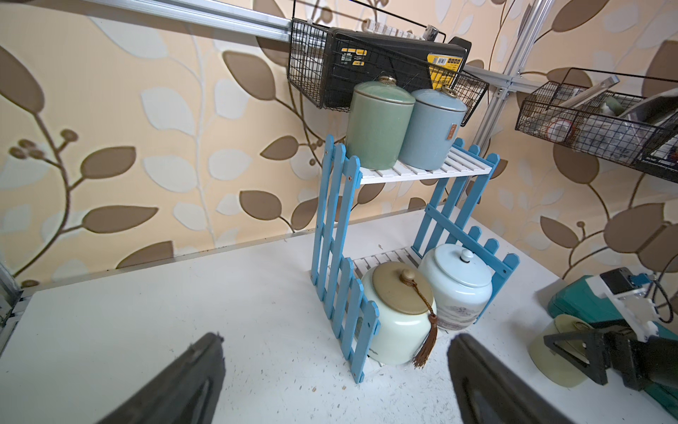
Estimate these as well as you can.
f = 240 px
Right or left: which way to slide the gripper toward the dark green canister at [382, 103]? From what I can see, right.
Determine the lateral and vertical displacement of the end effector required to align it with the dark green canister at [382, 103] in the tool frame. Go 5.1 centimetres right and 6.8 centimetres up.
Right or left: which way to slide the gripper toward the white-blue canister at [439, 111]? From what I can see, right.
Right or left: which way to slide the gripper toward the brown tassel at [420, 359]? From what I can see, right.
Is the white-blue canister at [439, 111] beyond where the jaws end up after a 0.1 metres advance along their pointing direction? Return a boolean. true
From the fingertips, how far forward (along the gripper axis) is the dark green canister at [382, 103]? 23.5 centimetres from the fingertips.
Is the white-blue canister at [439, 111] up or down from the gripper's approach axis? Move up.
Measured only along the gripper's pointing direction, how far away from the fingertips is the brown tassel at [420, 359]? 16.9 centimetres more.
